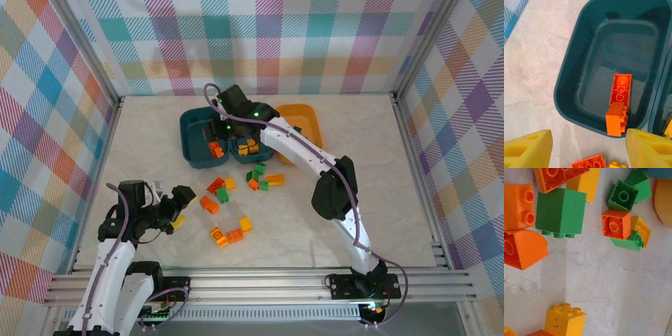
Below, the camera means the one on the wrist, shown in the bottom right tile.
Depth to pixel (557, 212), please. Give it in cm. Its depth is about 21.0 cm.
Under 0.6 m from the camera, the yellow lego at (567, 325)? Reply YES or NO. YES
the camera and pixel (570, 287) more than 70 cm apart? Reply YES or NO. NO
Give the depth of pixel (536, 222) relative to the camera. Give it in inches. That's 8.9 in.
